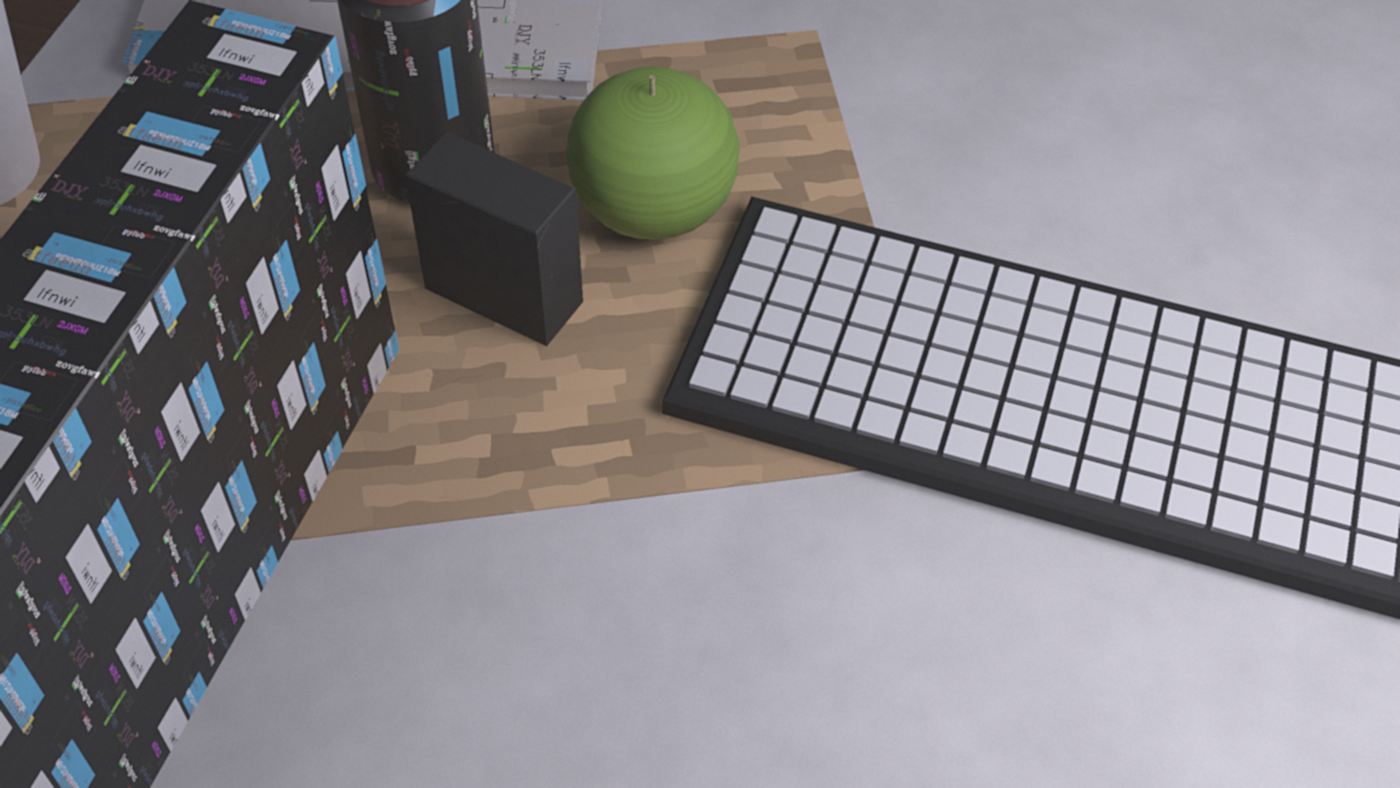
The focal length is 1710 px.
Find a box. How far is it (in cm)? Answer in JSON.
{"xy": [497, 237], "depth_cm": 73.4}
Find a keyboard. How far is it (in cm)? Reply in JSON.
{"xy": [1055, 400], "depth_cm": 74.2}
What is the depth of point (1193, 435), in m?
0.732
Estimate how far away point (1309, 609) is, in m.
0.701
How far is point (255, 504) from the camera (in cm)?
67.0
